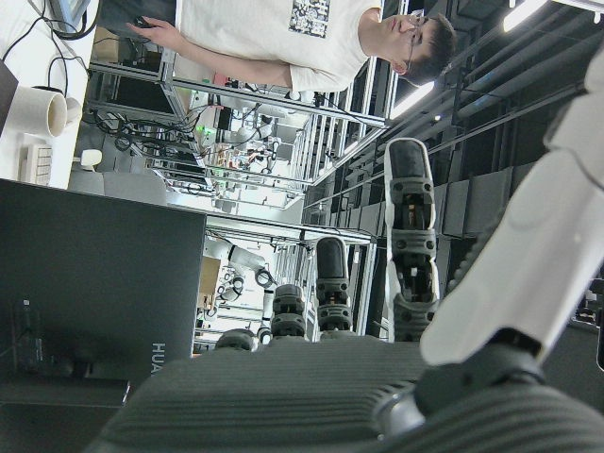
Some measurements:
Query: Is it pixel (376,406) or pixel (80,41) that's farther from the camera? Return JSON.
Result: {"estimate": "pixel (80,41)"}
Query: distance pixel (419,311) and pixel (260,400)
Measure in cm. Return JSON.
Result: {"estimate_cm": 9.9}
Query: how far between pixel (76,33) and pixel (53,268)
Measure in cm. Return JSON.
Result: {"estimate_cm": 65.5}
